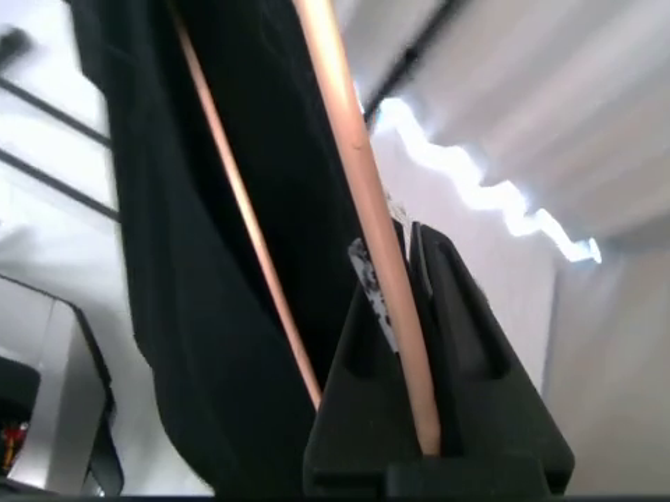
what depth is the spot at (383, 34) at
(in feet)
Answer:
3.8 ft
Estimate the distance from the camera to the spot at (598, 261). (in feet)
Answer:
4.5 ft
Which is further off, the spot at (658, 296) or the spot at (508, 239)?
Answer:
the spot at (508, 239)
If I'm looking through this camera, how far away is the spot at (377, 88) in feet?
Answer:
4.3 ft
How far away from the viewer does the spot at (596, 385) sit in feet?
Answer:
3.8 ft
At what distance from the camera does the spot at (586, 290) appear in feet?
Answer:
4.4 ft
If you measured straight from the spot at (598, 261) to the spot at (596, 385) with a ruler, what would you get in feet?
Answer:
1.4 ft
